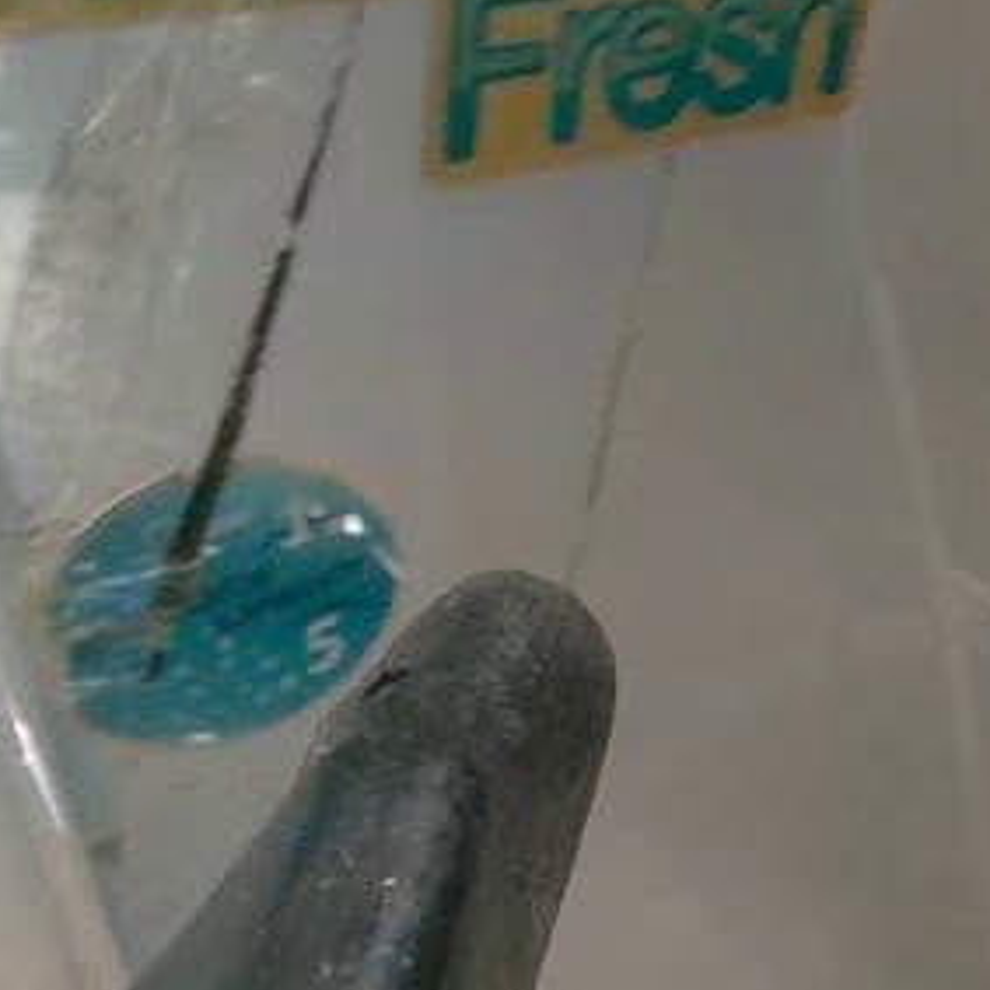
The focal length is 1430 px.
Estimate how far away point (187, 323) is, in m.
0.259
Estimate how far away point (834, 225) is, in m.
0.335
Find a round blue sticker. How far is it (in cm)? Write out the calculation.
Pixel: (215, 652)
Edge pixels: (64, 643), (396, 560)
Apparent span = sqrt((396 - 64)^2 + (643 - 560)^2) = 342 px
Physical span ≈ 6.8 cm
Depth = focal length * physical span / apparent span = 1430 * 6.8 / 342 = 28.4 cm
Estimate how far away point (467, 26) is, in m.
0.260
